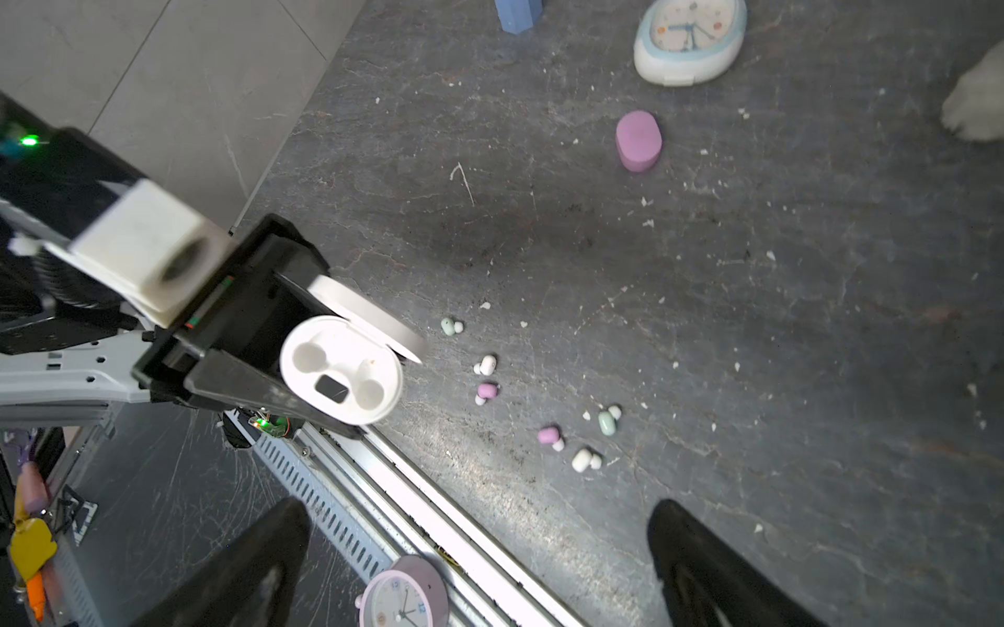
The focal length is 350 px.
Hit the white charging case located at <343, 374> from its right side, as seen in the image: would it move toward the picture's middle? no
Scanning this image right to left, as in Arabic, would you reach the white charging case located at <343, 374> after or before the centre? after
